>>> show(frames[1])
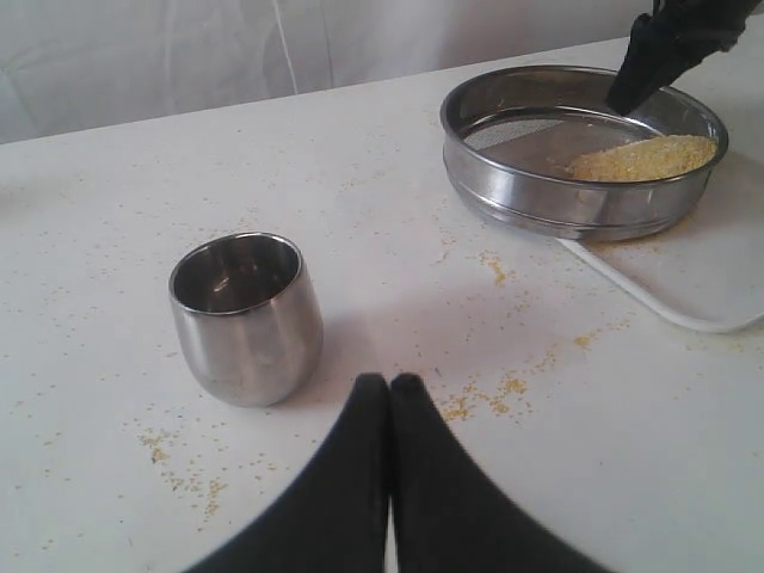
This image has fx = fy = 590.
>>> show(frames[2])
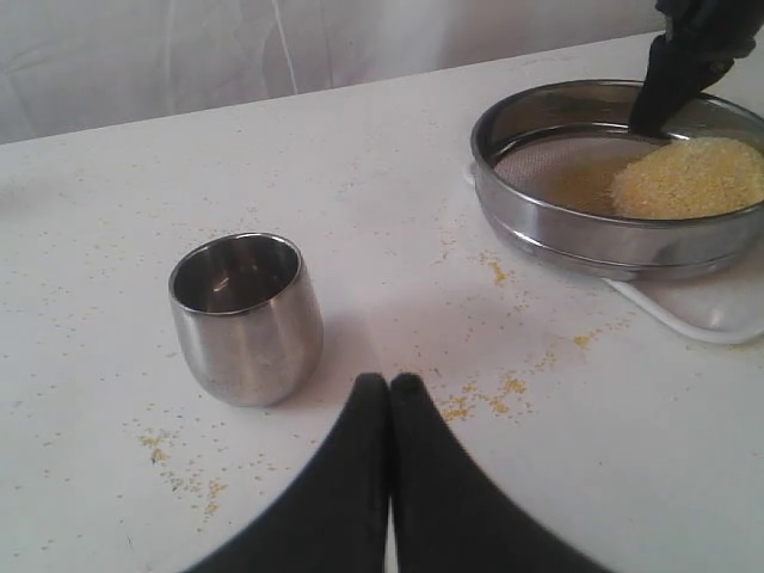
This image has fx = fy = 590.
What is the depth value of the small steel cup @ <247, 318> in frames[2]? Estimated at 26.4 cm.
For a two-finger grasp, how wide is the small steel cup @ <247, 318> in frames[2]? It measures about 6.9 cm.
